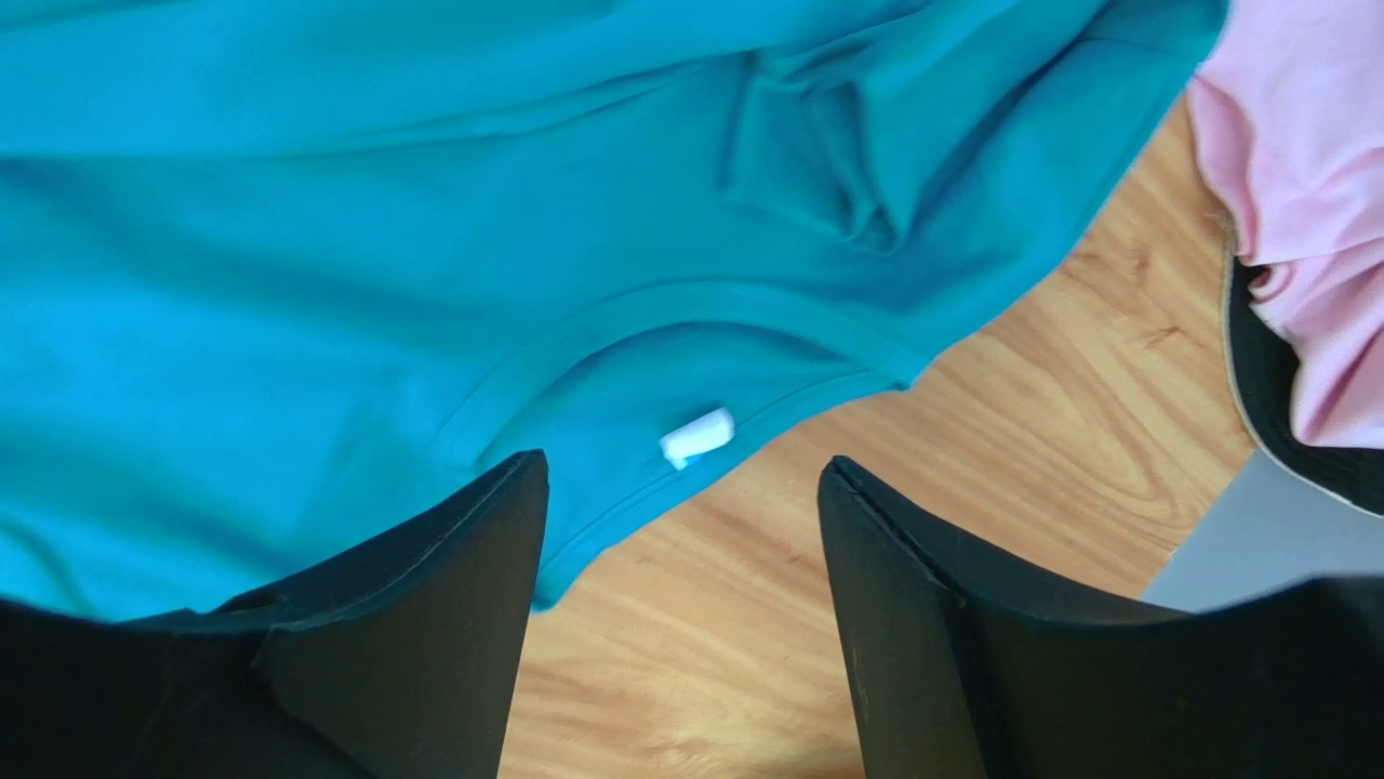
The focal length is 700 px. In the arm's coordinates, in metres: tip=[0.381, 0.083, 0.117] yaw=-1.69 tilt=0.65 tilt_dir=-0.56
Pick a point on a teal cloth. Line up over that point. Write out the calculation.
Teal cloth: pixel (420, 236)
Going straight down, the gripper lands at: (594, 355)
Offset right in the image ≈ -0.052 m
Offset up in the image ≈ 0.042 m
Image right, in the arm's axes = (cos(yaw), sin(yaw)) = (cos(-1.69), sin(-1.69)) = (-0.119, -0.993)
Image up, in the arm's axes = (-sin(yaw), cos(yaw)) = (0.993, -0.119)
Move = offset right · image right + offset up · image up = -0.052 · (-0.119, -0.993) + 0.042 · (0.993, -0.119) = (0.048, 0.047) m
Target = tip + move = (0.381, 0.083) + (0.048, 0.047) = (0.429, 0.130) m
Distance to move = √(0.048² + 0.047²) = 0.067 m
Lined up to begin with (within 0.02 m)? 0.067 ≥ 0.02, so no
